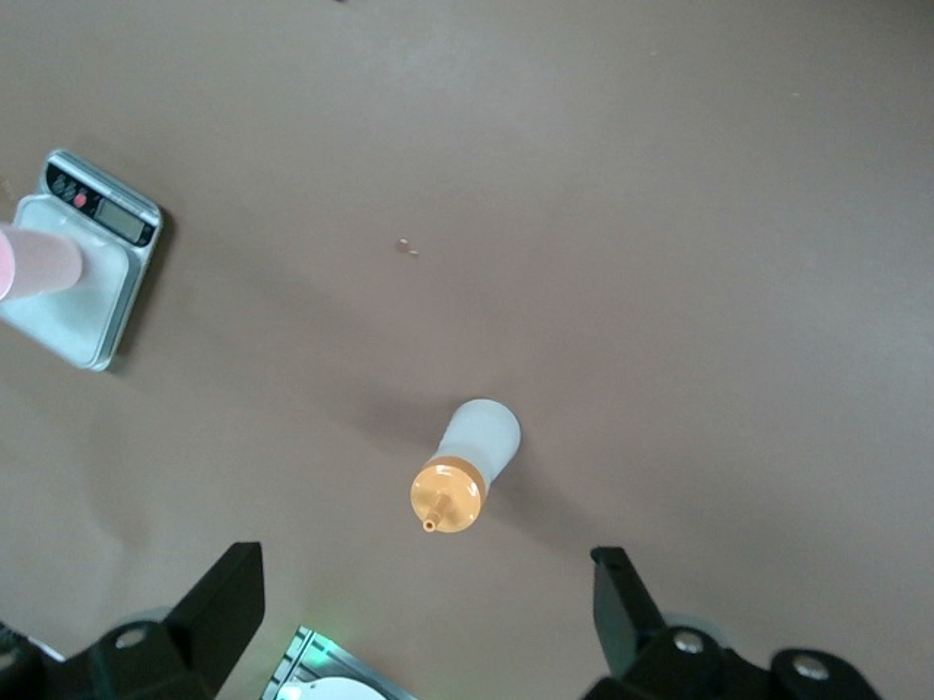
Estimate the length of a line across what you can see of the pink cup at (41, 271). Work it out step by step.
Real size ≈ 5.9 cm
Endpoints: (41, 232), (41, 293)
Apparent size = 293 - 232 = 61 px
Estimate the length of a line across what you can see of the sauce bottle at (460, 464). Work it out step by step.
Real size ≈ 4.9 cm
Endpoints: (436, 450), (491, 483)
Apparent size = √((491 - 436)² + (483 - 450)²) = 64 px
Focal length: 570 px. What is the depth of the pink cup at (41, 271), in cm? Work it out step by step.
Depth = focal length × real size / apparent size = 570 × 5.9 / 61 = 55.1 cm
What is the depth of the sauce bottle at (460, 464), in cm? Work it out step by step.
Depth = focal length × real size / apparent size = 570 × 4.9 / 64 = 43.6 cm
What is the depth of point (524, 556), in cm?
57.9
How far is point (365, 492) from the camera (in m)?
0.60
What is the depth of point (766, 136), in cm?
46.5
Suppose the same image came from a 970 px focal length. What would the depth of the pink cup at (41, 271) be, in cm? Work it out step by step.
Depth = focal length × real size / apparent size = 970 × 5.9 / 61 = 93.8 cm
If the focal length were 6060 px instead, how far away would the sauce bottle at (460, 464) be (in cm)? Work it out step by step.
Depth = focal length × real size / apparent size = 6060 × 4.9 / 64 = 464.0 cm
